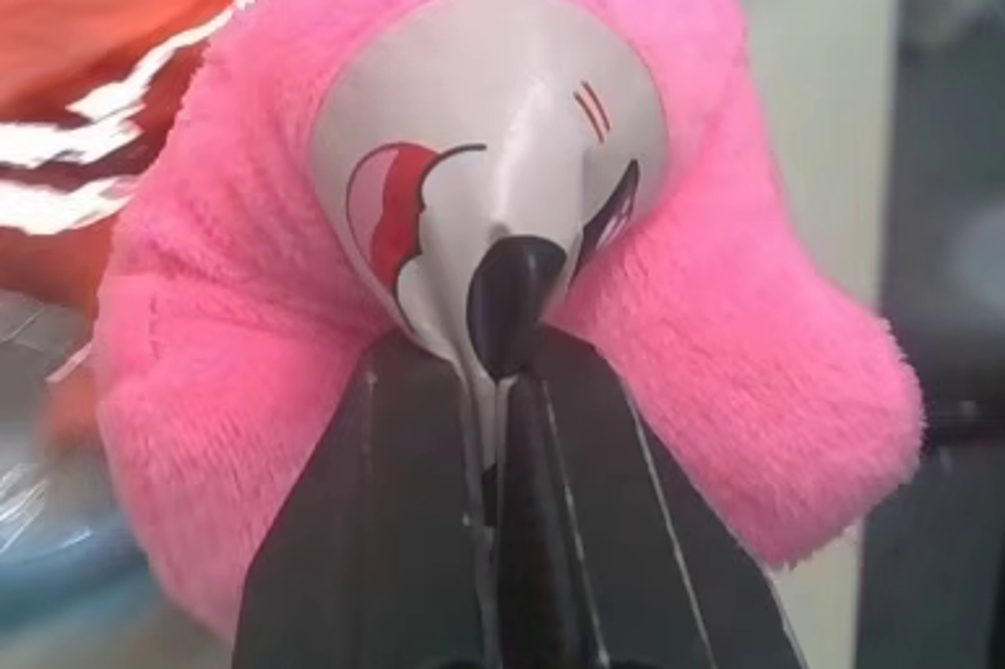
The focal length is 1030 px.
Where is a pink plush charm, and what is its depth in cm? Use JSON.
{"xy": [482, 121], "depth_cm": 8.3}
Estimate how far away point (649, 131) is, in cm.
9.3
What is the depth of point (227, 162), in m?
0.103
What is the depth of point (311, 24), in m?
0.101
